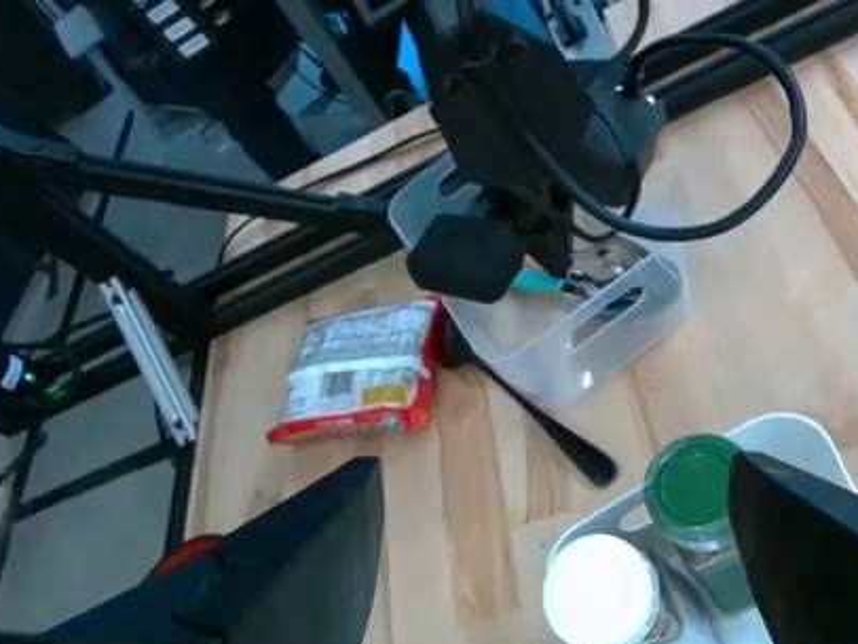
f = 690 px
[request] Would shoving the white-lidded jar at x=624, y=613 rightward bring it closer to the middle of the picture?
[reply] No.
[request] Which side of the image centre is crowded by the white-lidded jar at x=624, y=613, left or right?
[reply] Right.
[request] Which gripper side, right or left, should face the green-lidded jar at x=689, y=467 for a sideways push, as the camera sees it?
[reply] Right.
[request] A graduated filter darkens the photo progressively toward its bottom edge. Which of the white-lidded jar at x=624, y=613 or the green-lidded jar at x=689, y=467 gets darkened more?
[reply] The white-lidded jar.
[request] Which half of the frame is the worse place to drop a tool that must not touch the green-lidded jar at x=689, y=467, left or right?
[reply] Right.
